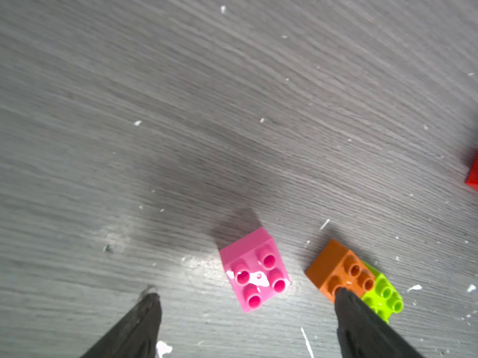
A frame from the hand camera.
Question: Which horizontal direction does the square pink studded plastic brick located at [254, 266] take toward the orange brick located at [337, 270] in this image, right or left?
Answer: right

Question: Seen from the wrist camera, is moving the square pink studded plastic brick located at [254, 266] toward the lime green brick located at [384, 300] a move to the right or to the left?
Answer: right

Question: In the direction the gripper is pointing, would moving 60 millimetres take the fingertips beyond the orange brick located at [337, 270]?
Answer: Yep

